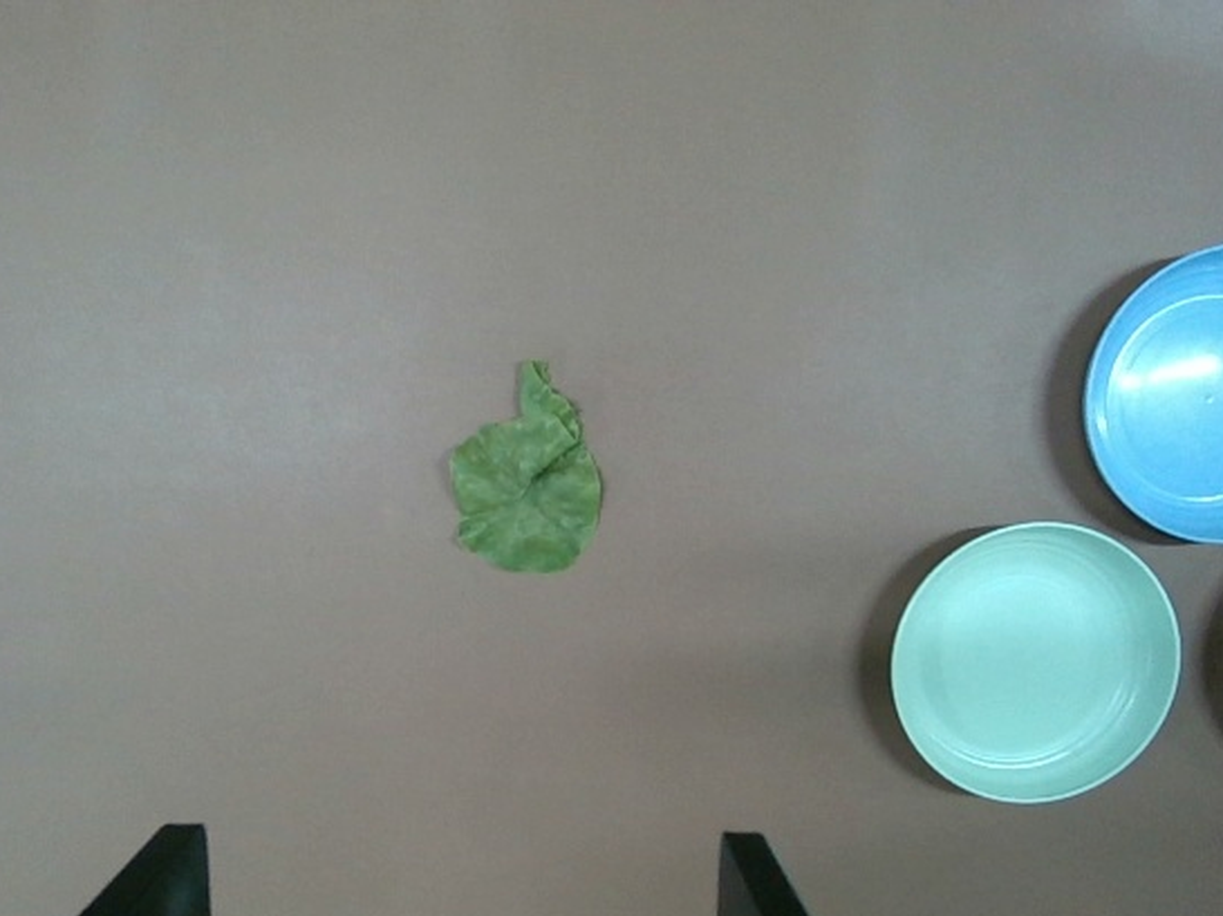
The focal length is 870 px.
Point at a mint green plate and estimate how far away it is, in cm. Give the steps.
Location: (1038, 643)
Endpoints: (905, 727), (1165, 597)
Size in the image = √((1165 - 905)² + (727 - 597)²) = 291 px
Physical size ≈ 19.7 cm
Depth = focal length × physical size / size in the image = 870 × 19.7 / 291 = 58.9 cm
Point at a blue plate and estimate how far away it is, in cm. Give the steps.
Location: (1156, 386)
Endpoints: (1156, 274), (1156, 527)
Size in the image = 527 - 274 = 253 px
Physical size ≈ 17.0 cm
Depth = focal length × physical size / size in the image = 870 × 17.0 / 253 = 58.5 cm
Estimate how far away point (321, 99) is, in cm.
58.7
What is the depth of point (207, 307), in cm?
60.2
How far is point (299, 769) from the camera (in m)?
0.637
